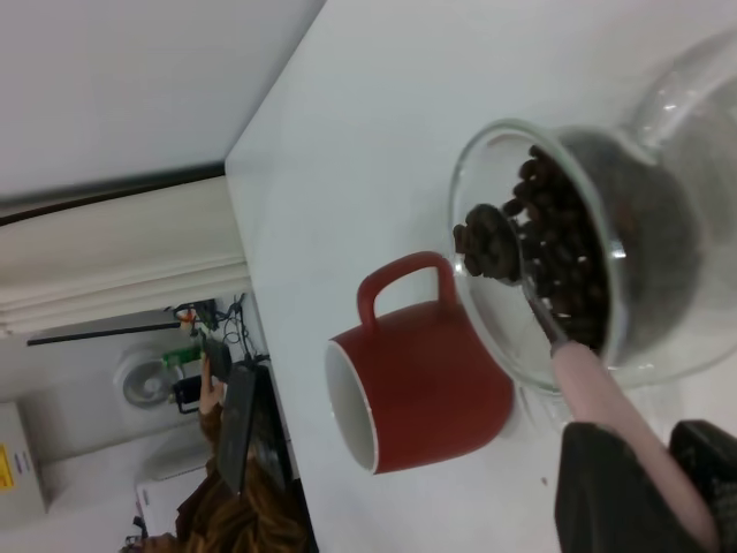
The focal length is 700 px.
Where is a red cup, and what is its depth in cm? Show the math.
Position in the image: (420, 396)
Edge pixels: (360, 284), (451, 456)
Apparent size = √((451 - 360)² + (456 - 284)²) = 195 px
True size ≈ 10.7 cm
Depth = focal length · true size / apparent size = 700 · 10.7 / 195 = 38.4 cm
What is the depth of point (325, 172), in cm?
59.6
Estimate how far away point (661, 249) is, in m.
0.20
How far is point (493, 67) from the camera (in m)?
0.34
